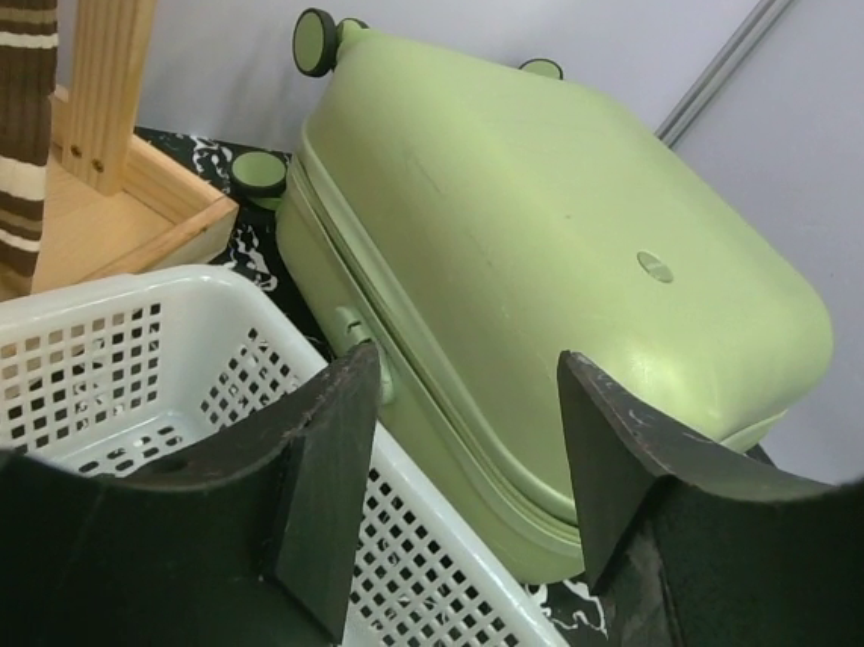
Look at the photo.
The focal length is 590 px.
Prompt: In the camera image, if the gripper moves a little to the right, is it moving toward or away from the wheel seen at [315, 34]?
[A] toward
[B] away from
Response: [B]

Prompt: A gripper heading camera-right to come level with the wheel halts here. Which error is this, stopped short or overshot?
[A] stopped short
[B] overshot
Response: [B]

